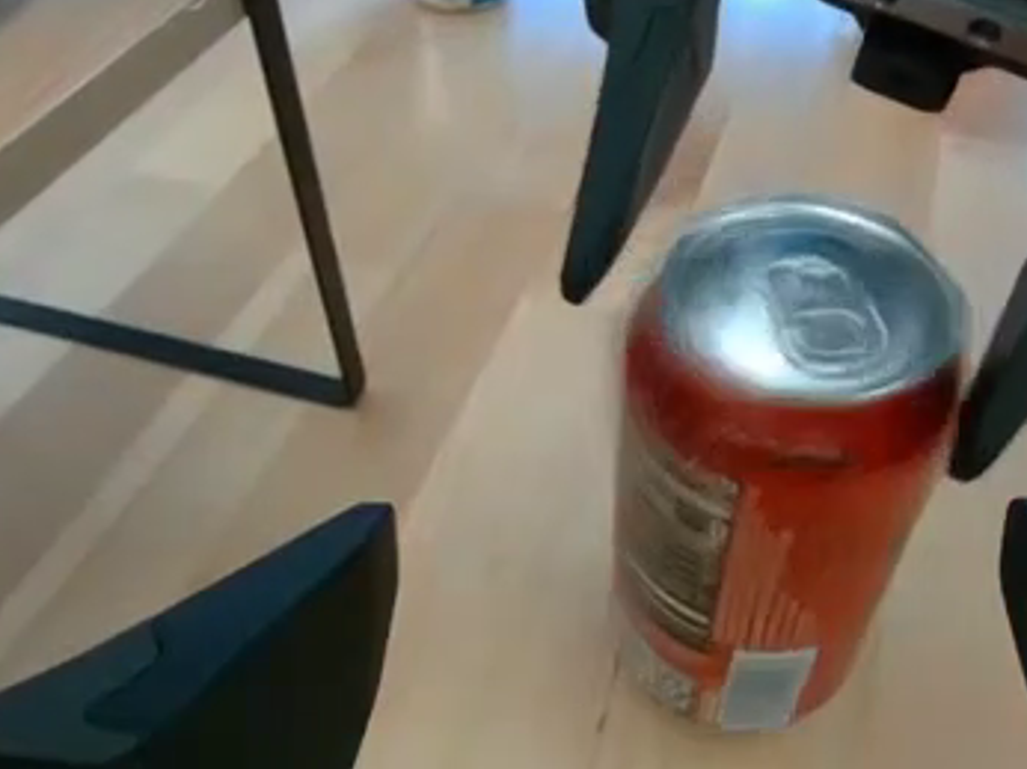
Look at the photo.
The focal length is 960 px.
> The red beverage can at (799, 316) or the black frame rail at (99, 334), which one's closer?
The red beverage can
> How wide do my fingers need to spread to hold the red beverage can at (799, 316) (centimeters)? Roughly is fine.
5 cm
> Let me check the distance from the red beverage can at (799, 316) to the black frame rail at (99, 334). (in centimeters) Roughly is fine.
27 cm
